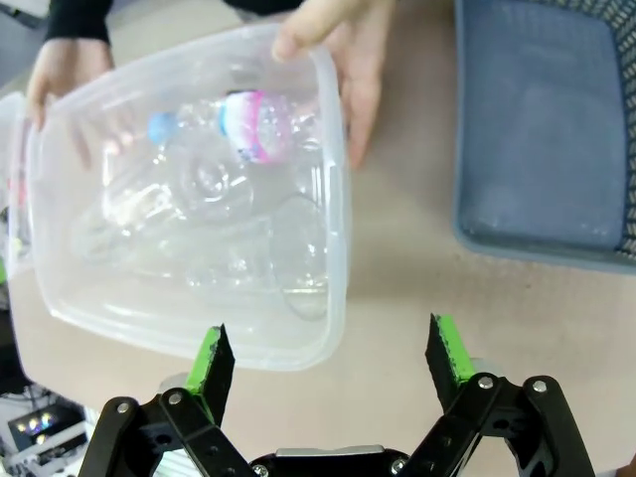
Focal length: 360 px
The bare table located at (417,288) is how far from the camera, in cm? 36.4 cm from the camera.
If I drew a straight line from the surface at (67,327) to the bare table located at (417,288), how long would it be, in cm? 60.0 cm or so.
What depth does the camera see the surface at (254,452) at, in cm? Its depth is about 43.4 cm.
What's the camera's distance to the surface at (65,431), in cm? Close to 151.3 cm.
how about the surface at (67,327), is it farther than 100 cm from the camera No.
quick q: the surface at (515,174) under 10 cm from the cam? No.
